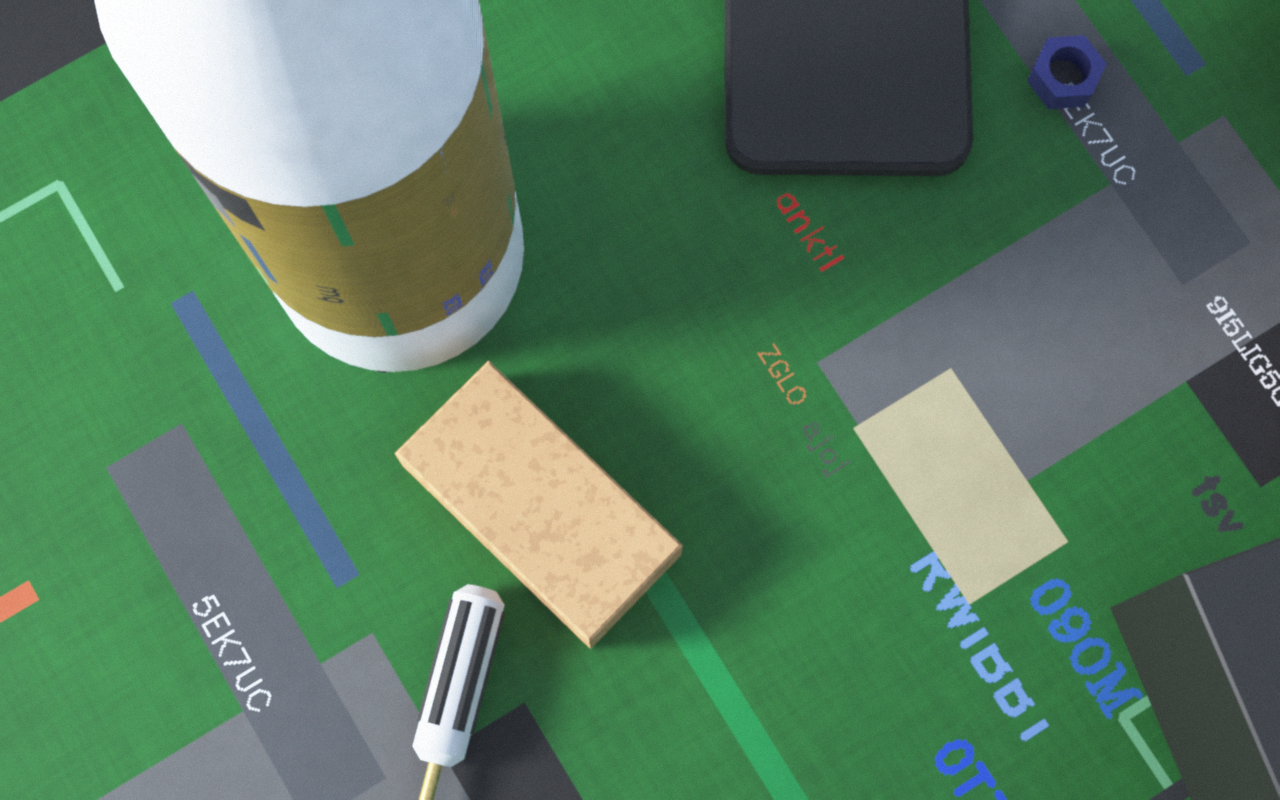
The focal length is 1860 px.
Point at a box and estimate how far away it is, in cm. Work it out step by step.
Location: (539, 504)
Opposite edges: (441, 408), (637, 598)
Apparent span = sqrt((637 - 441)**2 + (598 - 408)**2) = 273 px
True span ~ 7.7 cm
Distance = focal length * true span / apparent span = 1860 * 7.7 / 273 = 52.5 cm
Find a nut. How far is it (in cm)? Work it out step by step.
Location: (1075, 55)
Opposite edges: (1049, 108), (1084, 35)
Apparent span = sqrt((1084 - 1049)**2 + (108 - 35)**2) = 81 px
True span ~ 2.5 cm
Distance = focal length * true span / apparent span = 1860 * 2.5 / 81 = 57.4 cm
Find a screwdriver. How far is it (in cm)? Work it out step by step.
Location: (457, 680)
Opposite edges: (426, 687), (481, 701)
Apparent span = sqrt((481 - 426)**2 + (701 - 687)**2) = 57 px
True span ~ 1.6 cm
Distance = focal length * true span / apparent span = 1860 * 1.6 / 57 = 52.2 cm
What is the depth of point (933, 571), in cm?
53.6
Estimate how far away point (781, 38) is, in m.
0.564
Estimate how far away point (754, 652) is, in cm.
53.0
